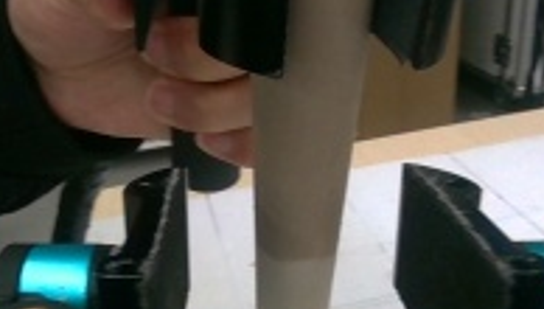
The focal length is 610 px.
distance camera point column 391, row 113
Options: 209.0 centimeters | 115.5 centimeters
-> 209.0 centimeters
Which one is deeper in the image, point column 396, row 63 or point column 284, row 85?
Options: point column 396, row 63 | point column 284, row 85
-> point column 396, row 63
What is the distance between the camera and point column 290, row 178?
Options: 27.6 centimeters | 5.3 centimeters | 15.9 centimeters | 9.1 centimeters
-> 9.1 centimeters
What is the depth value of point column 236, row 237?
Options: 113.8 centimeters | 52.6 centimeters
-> 52.6 centimeters
